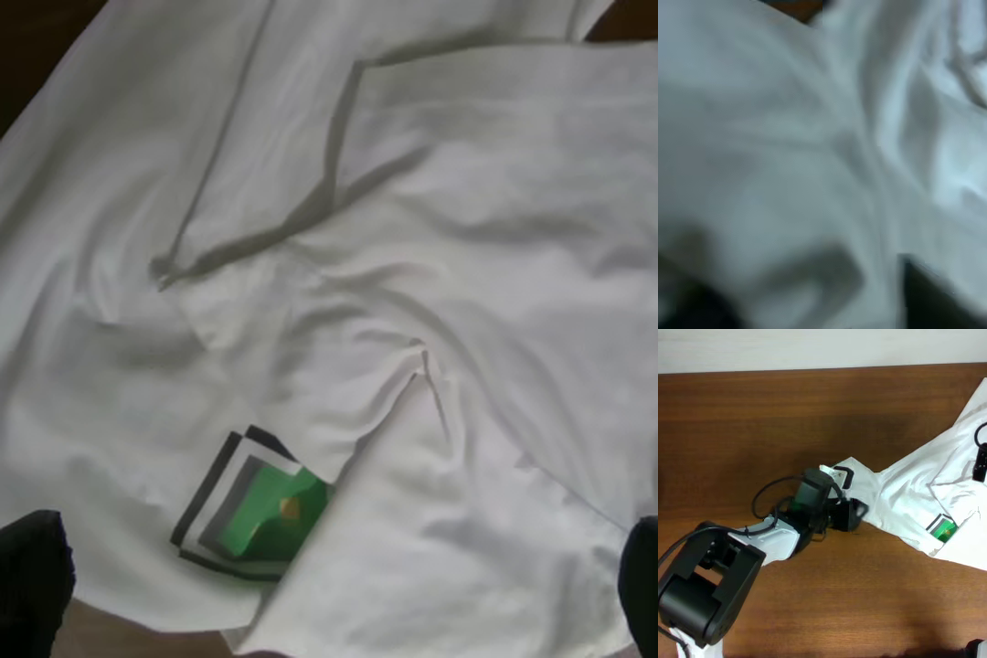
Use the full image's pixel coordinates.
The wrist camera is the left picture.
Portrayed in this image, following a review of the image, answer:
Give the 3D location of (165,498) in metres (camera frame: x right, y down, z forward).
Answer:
(-0.078, 0.081, 0.287)

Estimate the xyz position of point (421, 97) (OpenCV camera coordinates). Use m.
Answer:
(0.039, -0.097, 0.246)

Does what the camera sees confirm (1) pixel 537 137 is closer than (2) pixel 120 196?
Yes

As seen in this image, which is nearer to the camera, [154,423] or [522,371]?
[522,371]

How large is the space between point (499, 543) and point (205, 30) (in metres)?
0.262

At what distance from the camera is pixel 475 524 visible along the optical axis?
10.63 inches

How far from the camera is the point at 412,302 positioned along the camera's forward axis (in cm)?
25.9

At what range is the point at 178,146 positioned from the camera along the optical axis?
26.2 cm

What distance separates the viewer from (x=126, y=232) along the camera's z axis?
270mm

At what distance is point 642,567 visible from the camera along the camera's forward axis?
0.290 ft

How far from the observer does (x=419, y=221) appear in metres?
0.253

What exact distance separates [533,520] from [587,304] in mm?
100

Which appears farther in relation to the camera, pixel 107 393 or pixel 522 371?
pixel 107 393

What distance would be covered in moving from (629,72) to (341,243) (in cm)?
13.6

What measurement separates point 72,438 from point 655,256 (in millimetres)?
277

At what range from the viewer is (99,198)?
0.270 meters

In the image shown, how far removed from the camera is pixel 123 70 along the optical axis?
0.854ft

